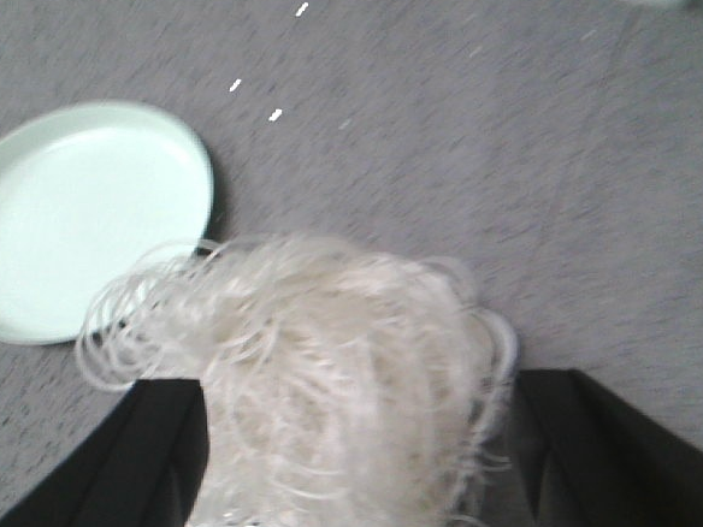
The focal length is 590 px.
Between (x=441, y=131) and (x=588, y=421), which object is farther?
(x=441, y=131)

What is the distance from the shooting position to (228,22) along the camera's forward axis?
0.48m

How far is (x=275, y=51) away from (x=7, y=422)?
12.38 inches

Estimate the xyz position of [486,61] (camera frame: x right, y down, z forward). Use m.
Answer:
(0.100, -0.148, 0.438)

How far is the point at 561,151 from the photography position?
39.6cm

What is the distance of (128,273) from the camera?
0.37 meters

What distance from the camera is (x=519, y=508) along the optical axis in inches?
11.84

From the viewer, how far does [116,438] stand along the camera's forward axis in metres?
0.09

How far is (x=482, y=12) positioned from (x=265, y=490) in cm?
38.8

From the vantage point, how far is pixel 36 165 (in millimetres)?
421

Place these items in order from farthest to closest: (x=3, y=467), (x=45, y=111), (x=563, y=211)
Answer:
(x=45, y=111) → (x=563, y=211) → (x=3, y=467)

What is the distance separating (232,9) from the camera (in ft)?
1.60

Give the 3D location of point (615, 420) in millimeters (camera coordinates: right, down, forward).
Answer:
(36, 21, 83)

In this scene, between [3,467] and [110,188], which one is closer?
[3,467]

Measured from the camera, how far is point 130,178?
409 millimetres

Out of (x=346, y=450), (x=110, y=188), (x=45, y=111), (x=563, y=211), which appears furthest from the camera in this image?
(x=45, y=111)

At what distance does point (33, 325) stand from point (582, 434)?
0.35 meters

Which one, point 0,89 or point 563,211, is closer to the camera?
point 563,211

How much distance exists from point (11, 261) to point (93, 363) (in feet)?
0.32

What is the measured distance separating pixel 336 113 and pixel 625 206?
202 millimetres

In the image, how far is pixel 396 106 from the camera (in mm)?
425

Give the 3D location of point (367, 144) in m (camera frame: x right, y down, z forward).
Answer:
(0.011, -0.082, 0.411)

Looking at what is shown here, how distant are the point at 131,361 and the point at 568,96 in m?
0.34
